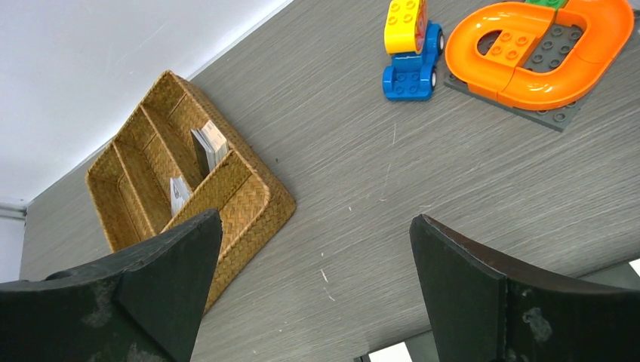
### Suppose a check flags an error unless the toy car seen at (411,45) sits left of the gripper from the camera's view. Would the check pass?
no

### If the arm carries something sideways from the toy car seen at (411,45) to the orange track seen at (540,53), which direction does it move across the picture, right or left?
right

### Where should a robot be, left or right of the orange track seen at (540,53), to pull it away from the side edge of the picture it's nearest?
left

